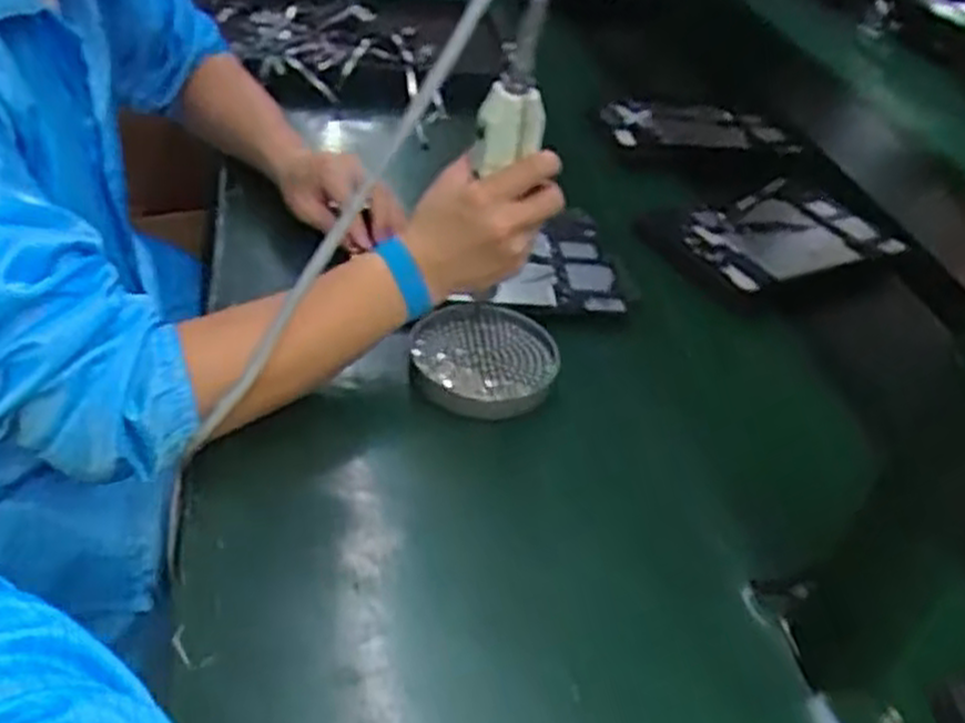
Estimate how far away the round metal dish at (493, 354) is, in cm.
66.7
